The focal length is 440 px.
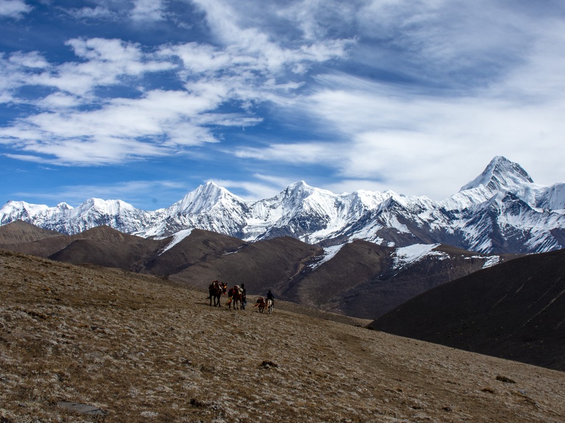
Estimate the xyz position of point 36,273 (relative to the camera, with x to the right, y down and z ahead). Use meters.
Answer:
(-14.91, 3.78, 27.02)

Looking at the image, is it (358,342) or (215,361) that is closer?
(215,361)

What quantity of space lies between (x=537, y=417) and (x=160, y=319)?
18.6m

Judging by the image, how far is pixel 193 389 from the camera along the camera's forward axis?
13.7 meters

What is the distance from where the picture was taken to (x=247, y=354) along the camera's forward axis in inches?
790

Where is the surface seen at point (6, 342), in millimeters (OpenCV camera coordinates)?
(-8427, 3998, 13675)

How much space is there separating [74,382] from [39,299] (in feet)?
32.7

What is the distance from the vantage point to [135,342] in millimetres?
17328

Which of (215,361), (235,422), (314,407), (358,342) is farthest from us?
(358,342)

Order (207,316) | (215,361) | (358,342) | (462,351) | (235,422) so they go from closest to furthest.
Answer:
1. (235,422)
2. (215,361)
3. (207,316)
4. (358,342)
5. (462,351)

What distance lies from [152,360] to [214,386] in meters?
2.69

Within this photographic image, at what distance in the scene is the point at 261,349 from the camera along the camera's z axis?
863 inches

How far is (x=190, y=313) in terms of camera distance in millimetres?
26968

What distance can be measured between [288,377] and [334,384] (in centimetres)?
206

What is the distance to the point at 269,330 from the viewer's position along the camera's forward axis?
91.0 feet

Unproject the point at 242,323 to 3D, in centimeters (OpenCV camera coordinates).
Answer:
(-255, 713, 2797)

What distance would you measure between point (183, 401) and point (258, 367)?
5.92 metres

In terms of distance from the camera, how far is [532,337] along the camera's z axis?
74433 millimetres

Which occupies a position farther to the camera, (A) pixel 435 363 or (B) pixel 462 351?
(B) pixel 462 351

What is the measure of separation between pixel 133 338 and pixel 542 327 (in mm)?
79650

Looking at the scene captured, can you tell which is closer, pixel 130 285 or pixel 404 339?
pixel 130 285

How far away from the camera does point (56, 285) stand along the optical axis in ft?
82.6

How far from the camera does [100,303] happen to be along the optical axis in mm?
22795
